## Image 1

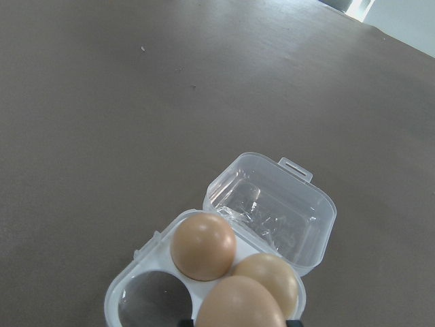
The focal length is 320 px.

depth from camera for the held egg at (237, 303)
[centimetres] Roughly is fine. Approximately 15 centimetres
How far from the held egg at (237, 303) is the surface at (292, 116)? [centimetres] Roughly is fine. Approximately 33 centimetres
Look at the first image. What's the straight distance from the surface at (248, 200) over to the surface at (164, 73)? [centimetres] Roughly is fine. Approximately 22 centimetres
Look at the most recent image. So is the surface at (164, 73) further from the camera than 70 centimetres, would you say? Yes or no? No
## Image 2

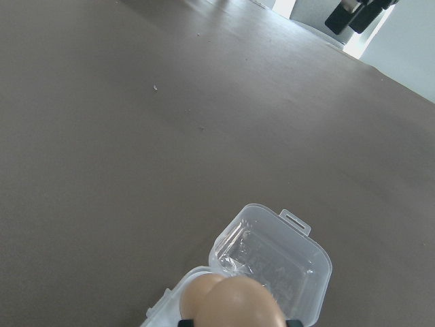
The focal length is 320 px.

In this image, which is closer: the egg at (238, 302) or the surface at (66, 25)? The egg at (238, 302)
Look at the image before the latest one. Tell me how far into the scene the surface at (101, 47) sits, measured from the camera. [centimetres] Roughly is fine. Approximately 42 centimetres
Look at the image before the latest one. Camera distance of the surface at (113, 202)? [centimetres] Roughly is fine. Approximately 26 centimetres
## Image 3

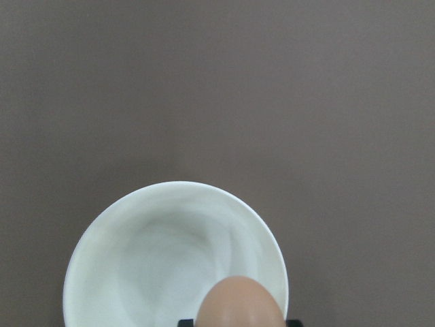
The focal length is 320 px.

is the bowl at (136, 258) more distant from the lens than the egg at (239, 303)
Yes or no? Yes
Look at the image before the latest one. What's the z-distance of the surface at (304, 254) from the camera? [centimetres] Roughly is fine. Approximately 32 centimetres
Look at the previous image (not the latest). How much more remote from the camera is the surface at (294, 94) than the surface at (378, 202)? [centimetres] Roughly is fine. Approximately 18 centimetres
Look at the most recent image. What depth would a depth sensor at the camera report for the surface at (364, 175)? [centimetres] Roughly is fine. Approximately 23 centimetres
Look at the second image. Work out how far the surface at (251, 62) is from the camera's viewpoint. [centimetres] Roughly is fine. Approximately 68 centimetres
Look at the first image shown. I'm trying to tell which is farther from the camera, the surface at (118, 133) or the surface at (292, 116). The surface at (292, 116)
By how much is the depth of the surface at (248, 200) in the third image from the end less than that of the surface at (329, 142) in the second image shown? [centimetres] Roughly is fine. 25 centimetres
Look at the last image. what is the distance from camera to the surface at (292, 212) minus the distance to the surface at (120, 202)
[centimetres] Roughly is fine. Approximately 5 centimetres
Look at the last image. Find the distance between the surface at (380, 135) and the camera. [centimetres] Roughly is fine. Approximately 23 centimetres
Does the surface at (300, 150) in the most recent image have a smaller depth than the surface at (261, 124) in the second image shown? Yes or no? Yes
